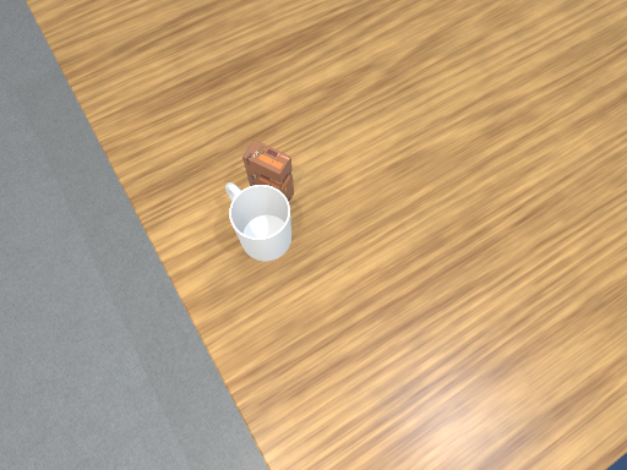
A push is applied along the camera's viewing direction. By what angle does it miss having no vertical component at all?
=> 68°
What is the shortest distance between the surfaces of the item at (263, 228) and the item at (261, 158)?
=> 1.1 centimetres
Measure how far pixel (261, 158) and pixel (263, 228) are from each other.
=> 10.6 centimetres
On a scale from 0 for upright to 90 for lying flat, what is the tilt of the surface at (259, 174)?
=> 0°
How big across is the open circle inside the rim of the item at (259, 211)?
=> 6.6 centimetres
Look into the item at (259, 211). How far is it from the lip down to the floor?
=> 7.7 centimetres
